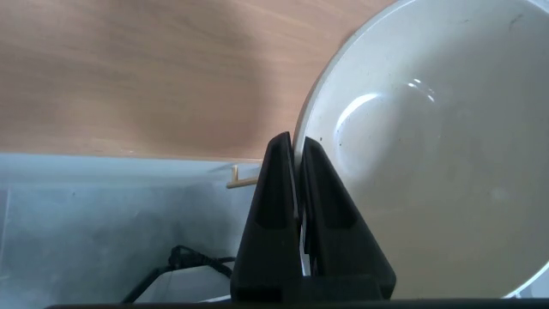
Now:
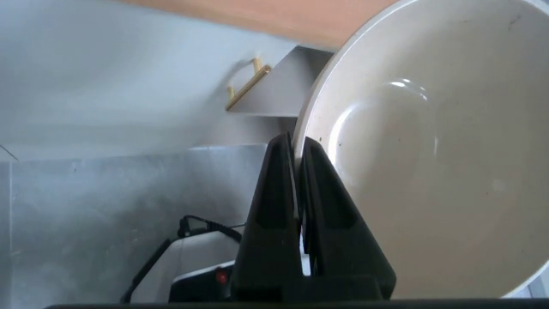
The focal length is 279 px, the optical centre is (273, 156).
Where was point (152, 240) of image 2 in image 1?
[142, 271]
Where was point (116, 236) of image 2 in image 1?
[106, 264]
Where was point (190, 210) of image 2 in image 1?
[184, 241]
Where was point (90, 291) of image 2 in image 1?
out of view
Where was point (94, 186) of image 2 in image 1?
[90, 212]
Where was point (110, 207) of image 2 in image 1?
[104, 234]
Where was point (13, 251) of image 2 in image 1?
out of view
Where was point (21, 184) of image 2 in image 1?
[16, 206]
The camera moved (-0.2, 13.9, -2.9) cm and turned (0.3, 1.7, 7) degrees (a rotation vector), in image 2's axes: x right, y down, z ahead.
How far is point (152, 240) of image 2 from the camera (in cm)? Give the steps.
Same point in image 1: (142, 271)
Lens distortion: small
With the camera's turn undone = (142, 271) rotated by (-0.3, -1.7, -7) degrees = (147, 290)
Parallax in y = 290 - 240 = 50 px
Pixels from centre = 290 - 156 = 134 px
Depth = (focal length · move down - pixels from centre · move ahead) / parallax = (279 · 13.9 - 134 · (-2.9)) / 50 = (3878.1 - (-388.6)) / 50 = 4266.7 / 50 = 85.3 cm
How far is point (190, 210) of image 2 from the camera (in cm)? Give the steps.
Same point in image 1: (184, 241)
Lens distortion: small
With the camera's turn undone = (184, 241) rotated by (-0.3, -1.7, -7) degrees = (186, 254)
Parallax in y = 254 - 210 = 44 px
Pixels from centre = 254 - 156 = 98 px
Depth = (focal length · move down - pixels from centre · move ahead) / parallax = (279 · 13.9 - 98 · (-2.9)) / 44 = (3878.1 - (-284.2)) / 44 = 4162.3 / 44 = 94.6 cm
